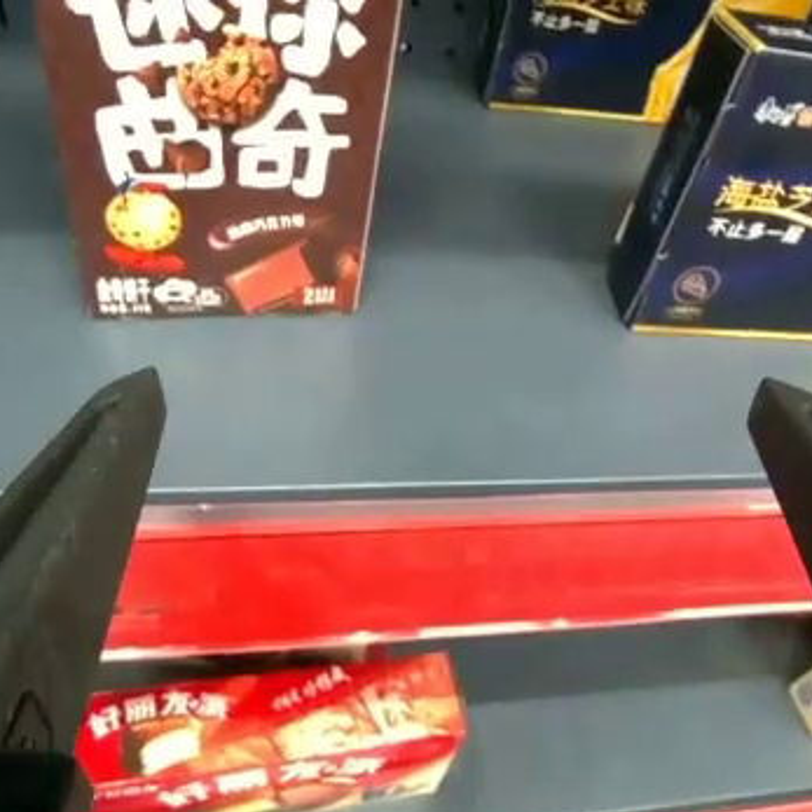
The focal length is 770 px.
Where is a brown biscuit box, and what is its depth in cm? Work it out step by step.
Pixel: (216, 92)
Opposite edges: (64, 159), (375, 159)
Span in pixels = 375 - 64 = 311 px
True span ~ 8.8 cm
Distance from the camera = focal length * true span / span in pixels = 770 * 8.8 / 311 = 21.8 cm
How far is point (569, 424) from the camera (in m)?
0.254
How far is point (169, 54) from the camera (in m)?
0.194
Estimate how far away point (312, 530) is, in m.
0.215
